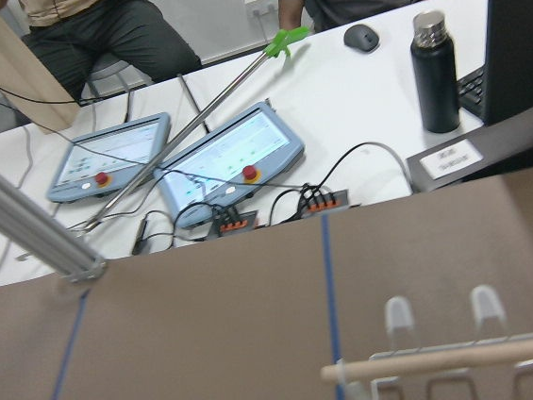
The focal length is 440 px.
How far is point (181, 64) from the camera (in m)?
1.447
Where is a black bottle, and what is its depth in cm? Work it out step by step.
Location: (433, 53)
Endpoints: (416, 73), (455, 69)
Size in pixels = sqrt((455 - 416)^2 + (73 - 69)^2) = 39 px
True size: about 6.3 cm
Distance from the camera = focal length * true size / size in pixels = 440 * 6.3 / 39 = 71.1 cm
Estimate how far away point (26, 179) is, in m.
1.168
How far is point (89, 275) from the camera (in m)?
0.684
